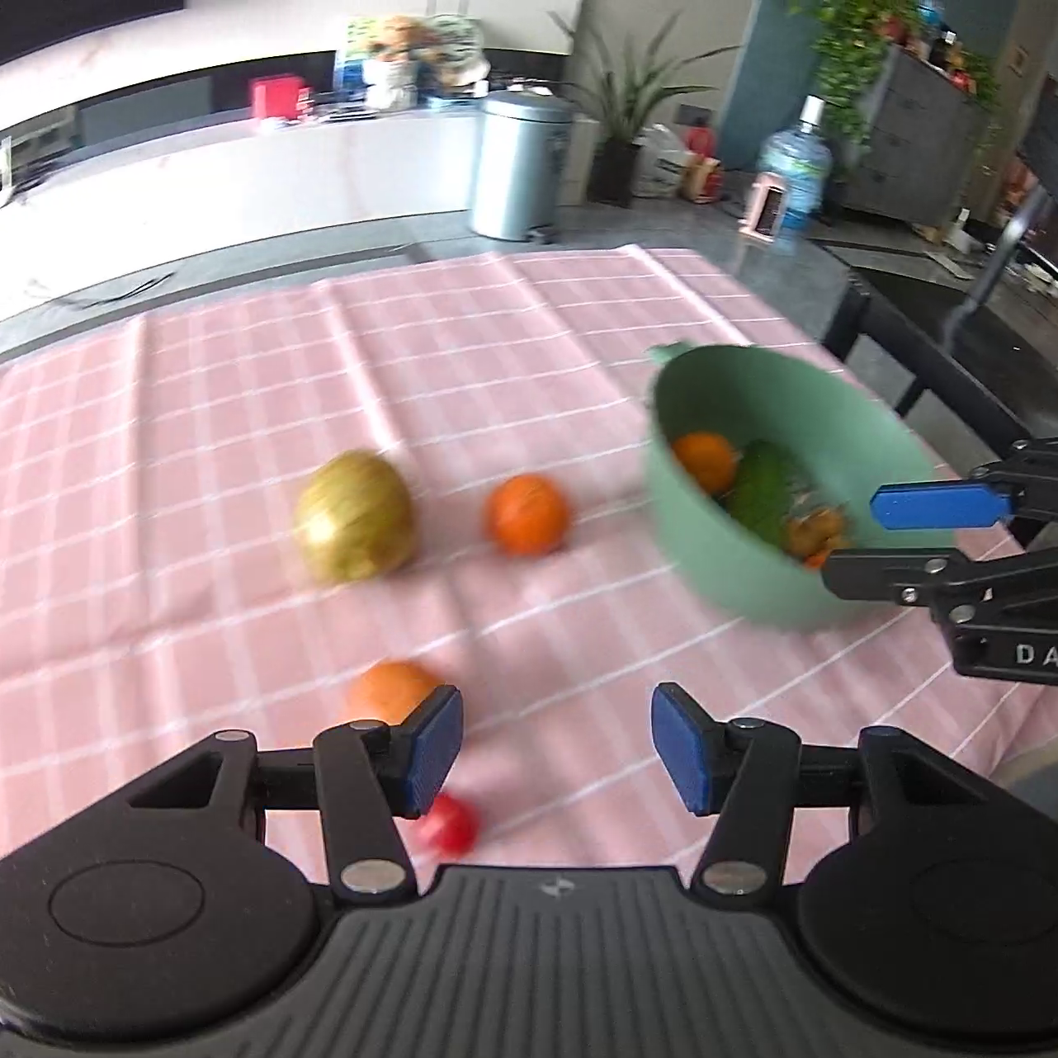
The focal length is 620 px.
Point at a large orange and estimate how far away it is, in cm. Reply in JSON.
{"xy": [527, 519], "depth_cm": 31.8}
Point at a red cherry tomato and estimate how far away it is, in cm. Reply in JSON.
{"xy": [450, 828], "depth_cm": 22.4}
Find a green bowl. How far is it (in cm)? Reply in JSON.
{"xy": [743, 393], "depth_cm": 39.4}
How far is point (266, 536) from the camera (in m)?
0.317
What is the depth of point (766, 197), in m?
1.813
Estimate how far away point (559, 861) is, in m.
0.242
